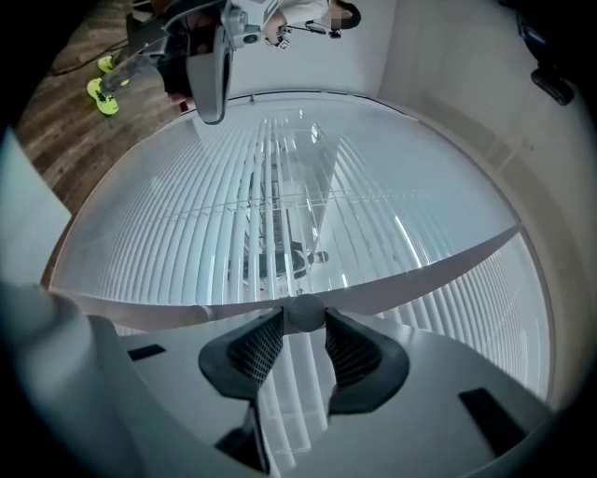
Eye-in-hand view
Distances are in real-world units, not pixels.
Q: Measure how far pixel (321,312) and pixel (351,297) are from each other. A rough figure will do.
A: Approximately 51 mm
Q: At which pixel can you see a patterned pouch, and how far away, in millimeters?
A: Not in view
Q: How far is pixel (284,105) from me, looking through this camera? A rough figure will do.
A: Approximately 569 mm
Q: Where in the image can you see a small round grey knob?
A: (301,313)
